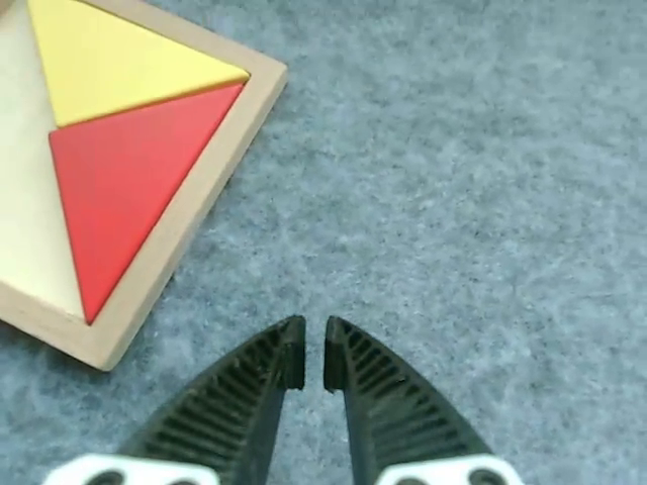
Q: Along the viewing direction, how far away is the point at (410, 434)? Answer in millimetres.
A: About 85 mm from the camera.
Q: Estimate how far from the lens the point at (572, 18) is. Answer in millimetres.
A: The camera is 195 mm from the point at (572, 18).
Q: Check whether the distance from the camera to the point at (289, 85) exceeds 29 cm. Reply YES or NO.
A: NO
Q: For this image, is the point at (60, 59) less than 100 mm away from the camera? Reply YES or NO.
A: NO
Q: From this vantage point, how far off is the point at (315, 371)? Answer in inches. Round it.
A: The depth is 6 in.
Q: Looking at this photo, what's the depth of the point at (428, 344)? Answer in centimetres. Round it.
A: I'd estimate 15 cm.
